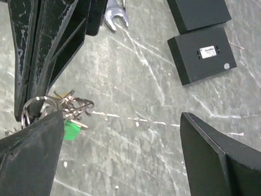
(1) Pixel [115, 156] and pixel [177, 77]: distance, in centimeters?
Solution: Somewhere around 20.9 centimeters.
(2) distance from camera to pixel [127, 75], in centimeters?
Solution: Around 47.8 centimeters.
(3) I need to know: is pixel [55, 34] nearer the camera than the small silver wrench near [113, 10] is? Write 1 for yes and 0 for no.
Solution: 1
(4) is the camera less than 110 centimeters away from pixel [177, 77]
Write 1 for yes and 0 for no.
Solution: 1
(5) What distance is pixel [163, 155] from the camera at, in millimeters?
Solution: Pixel [163, 155] sits about 490 millimeters away.
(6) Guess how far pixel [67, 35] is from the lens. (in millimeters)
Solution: Depth: 169 millimeters.
